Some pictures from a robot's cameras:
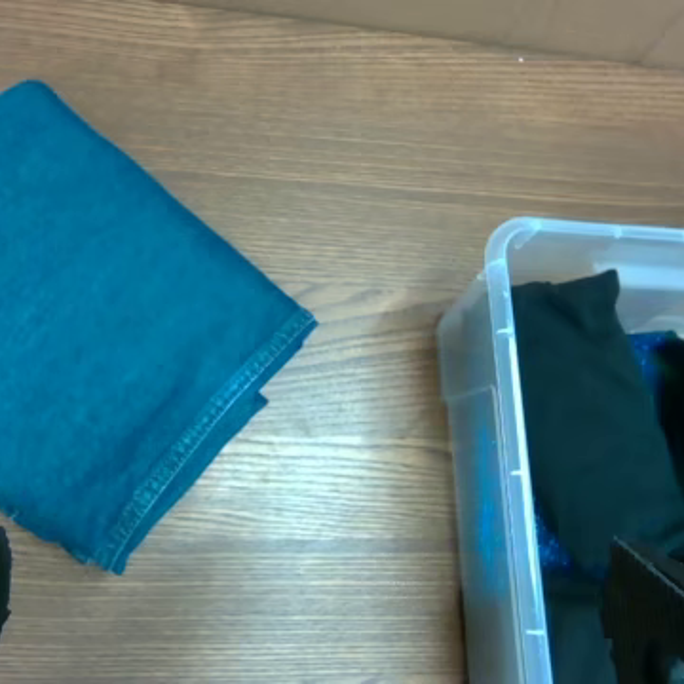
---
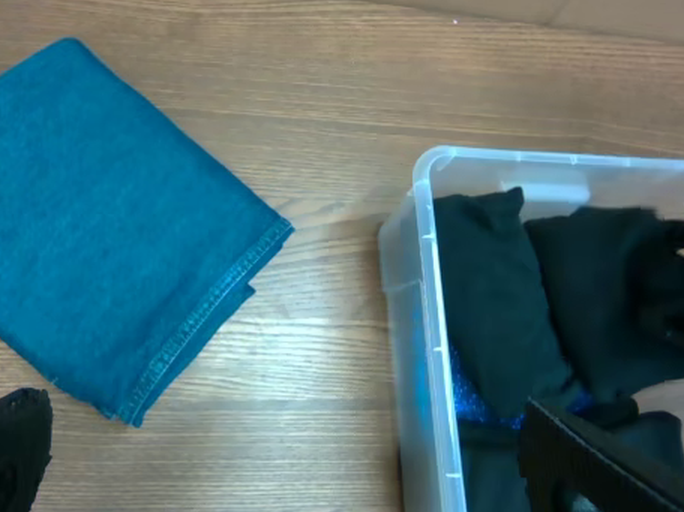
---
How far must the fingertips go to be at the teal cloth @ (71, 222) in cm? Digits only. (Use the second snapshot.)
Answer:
34.8
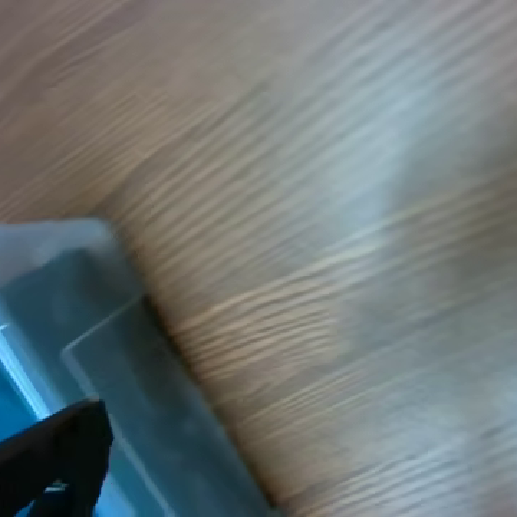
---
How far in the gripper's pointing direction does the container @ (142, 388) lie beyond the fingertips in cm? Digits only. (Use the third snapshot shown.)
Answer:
18.1
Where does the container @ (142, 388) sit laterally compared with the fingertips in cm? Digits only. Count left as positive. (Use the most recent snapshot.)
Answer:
12.7
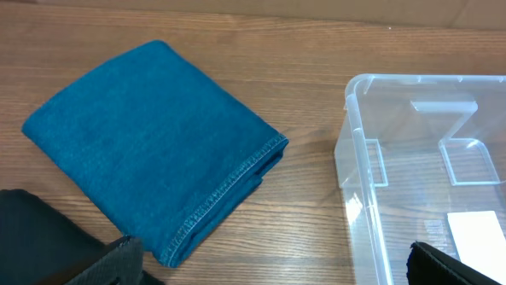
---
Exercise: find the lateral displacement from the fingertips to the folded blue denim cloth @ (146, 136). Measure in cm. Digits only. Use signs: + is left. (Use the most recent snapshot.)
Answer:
16.7
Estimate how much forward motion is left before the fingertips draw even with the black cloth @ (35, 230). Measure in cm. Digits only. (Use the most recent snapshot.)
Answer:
18.0
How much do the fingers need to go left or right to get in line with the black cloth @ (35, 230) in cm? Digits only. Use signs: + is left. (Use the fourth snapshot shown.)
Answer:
28.4
